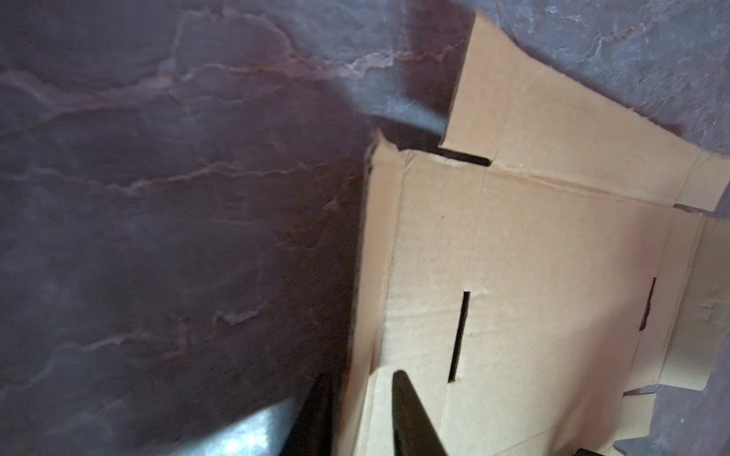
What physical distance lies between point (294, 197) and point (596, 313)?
190 millimetres

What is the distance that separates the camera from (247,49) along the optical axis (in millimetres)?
80

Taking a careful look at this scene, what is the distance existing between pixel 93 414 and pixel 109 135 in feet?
0.220

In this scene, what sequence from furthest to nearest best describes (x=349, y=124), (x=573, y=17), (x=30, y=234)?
(x=573, y=17) → (x=349, y=124) → (x=30, y=234)

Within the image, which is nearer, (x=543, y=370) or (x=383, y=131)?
(x=383, y=131)

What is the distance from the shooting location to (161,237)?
0.076 meters

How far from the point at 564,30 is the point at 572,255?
106 mm

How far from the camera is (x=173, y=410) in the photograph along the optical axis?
8.2 cm

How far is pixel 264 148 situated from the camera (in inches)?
3.35

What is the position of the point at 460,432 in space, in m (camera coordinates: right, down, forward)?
(0.045, 0.090, 0.134)

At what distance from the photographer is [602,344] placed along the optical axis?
18.3 cm

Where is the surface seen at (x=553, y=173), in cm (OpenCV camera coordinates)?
(8.6, -2.3, 13.0)

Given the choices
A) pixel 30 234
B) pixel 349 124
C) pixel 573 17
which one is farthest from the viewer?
pixel 573 17

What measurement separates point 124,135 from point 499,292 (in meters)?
0.142

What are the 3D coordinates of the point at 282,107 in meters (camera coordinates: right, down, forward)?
(-0.025, -0.034, 0.086)

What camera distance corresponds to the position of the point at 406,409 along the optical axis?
0.250 feet

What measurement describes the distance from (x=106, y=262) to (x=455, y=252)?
0.362 feet

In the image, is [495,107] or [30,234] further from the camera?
[495,107]

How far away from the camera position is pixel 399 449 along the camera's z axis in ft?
0.256

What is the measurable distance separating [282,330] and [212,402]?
2.8 centimetres

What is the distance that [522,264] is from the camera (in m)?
0.132

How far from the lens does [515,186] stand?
12.0 cm

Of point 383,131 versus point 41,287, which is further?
point 383,131
